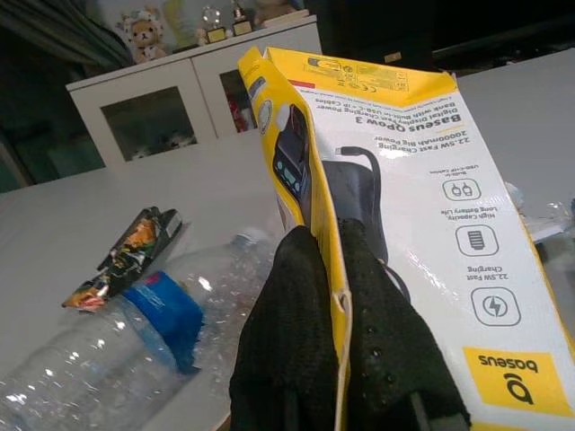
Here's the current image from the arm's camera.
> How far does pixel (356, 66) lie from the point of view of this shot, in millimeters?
189 millimeters
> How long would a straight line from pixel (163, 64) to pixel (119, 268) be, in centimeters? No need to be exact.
90 centimeters
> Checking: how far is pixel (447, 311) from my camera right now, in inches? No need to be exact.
4 inches
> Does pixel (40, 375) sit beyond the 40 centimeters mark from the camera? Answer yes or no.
no
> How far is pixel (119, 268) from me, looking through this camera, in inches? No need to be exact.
11 inches
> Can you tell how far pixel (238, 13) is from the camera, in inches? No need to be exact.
49 inches
